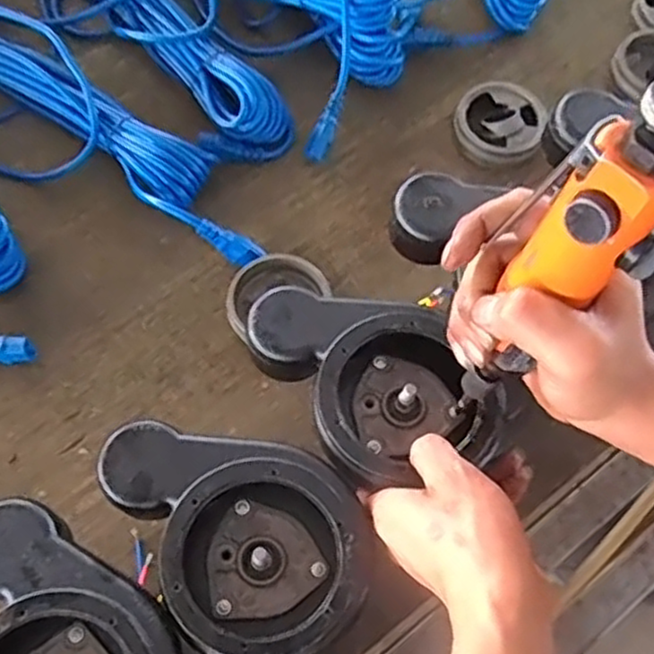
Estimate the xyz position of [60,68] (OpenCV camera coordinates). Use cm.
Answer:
(-25.8, -24.6, 72.1)

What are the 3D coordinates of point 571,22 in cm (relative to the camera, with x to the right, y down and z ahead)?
(27.5, -33.9, 85.9)

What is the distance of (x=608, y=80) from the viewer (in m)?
0.809

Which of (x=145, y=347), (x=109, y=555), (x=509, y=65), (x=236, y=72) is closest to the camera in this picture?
(x=109, y=555)

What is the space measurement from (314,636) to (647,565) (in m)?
0.335

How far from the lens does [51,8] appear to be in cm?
82.6

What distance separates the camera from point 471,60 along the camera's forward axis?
825mm

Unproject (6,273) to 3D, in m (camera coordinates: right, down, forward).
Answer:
(-0.291, -0.046, 0.652)

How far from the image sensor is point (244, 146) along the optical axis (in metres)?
0.729

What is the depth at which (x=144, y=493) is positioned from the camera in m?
0.396

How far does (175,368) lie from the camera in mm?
634

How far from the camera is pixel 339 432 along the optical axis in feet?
1.346

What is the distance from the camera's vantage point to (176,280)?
0.671 m

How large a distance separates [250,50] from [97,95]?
0.552ft

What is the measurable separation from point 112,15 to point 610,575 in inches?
29.25

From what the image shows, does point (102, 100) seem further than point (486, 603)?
Yes

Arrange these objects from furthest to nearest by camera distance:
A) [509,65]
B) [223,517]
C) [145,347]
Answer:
[509,65]
[145,347]
[223,517]

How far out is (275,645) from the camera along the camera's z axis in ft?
1.168

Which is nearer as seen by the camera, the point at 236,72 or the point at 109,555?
the point at 109,555

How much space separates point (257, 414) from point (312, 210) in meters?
0.210

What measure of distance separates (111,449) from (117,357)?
9.63 inches

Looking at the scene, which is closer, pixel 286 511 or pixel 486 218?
pixel 486 218

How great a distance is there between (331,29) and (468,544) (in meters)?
0.595
